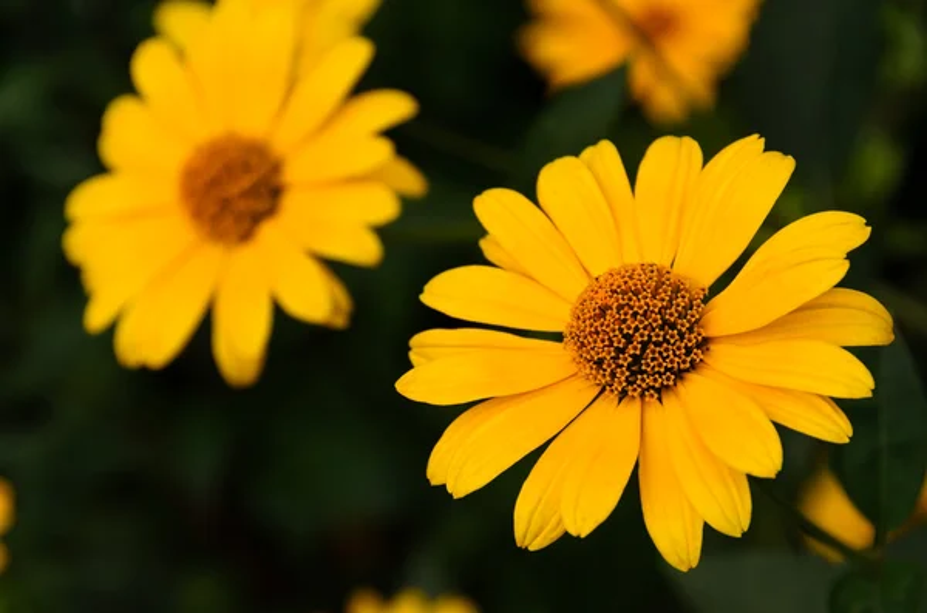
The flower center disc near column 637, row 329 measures 19 millimetres across.
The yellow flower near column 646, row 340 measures 61 millimetres across.
